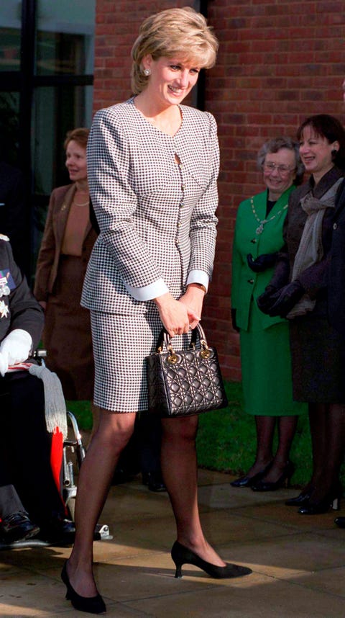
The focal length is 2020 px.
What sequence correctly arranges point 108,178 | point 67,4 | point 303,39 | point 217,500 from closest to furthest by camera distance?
point 108,178, point 217,500, point 303,39, point 67,4

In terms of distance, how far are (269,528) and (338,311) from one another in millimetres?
1189

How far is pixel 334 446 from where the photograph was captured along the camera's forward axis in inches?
404

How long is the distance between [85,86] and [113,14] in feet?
9.03

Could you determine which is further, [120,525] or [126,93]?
[126,93]

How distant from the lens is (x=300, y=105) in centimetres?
1554

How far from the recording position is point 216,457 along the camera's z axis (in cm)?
1252

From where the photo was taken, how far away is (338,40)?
593 inches

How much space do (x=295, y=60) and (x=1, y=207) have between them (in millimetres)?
4361

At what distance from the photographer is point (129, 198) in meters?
7.48

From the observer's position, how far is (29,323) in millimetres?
8967

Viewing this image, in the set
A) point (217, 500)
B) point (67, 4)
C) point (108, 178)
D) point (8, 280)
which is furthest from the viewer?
point (67, 4)

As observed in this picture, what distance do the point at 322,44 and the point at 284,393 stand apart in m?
4.59

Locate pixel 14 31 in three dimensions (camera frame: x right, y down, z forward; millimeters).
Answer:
(-1681, -2952, 21538)

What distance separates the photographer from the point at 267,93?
15976mm

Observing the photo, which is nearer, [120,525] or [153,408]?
[153,408]

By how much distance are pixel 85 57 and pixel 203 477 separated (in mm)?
8995

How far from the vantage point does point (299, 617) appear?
24.1ft

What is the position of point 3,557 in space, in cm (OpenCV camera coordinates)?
(-73, 107, 878)

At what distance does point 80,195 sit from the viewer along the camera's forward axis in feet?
39.4

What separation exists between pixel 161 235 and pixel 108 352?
0.49 meters

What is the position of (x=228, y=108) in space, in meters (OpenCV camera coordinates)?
(0.45, -1.63, 16.47)

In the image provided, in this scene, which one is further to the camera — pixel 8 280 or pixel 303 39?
pixel 303 39
